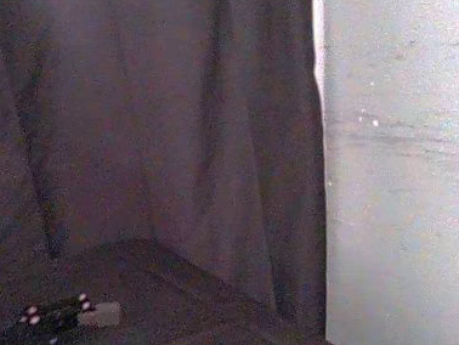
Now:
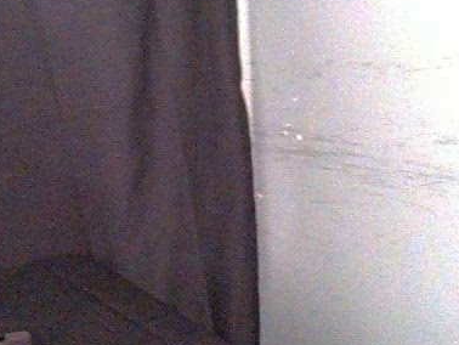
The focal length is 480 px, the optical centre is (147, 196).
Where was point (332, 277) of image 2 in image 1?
[405, 267]
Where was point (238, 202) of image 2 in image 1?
[307, 188]
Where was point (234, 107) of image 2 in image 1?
[306, 92]
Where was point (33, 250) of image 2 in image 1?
[101, 232]
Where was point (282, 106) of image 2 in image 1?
[357, 91]
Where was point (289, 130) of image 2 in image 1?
[364, 116]
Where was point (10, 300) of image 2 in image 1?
[81, 279]
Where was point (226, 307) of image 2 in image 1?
[291, 295]
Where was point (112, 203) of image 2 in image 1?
[179, 188]
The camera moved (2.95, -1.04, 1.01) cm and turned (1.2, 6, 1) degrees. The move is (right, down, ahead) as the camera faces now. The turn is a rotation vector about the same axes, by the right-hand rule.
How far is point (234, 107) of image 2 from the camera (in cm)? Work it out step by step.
Same point in image 1: (306, 92)
Lens distortion: small
Corrected for the turn = (306, 92) rotated by (-1.2, -6, -1) degrees = (250, 103)
Parallax in x = 250 - 234 = 16 px
Pixels from centre = 250 - 147 = 103 px
Depth = (focal length * move right - pixels from centre * move ahead) / parallax = (480 * 2.95 - 103 * 1.01) / 16 = (1416 - 104.03) / 16 = 1311.97 / 16 = 82.0 cm
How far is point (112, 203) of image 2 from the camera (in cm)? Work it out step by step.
Same point in image 1: (179, 188)
Lens distortion: small
Corrected for the turn = (179, 188) rotated by (-1.2, -6, -1) degrees = (129, 198)
Parallax in x = 129 - 112 = 17 px
Pixels from centre = 129 - 147 = -18 px
Depth = (focal length * move right - pixels from centre * move ahead) / parallax = (480 * 2.95 - (-18) * 1.01) / 17 = (1416 - (-18.18)) / 17 = 1434.18 / 17 = 84.4 cm
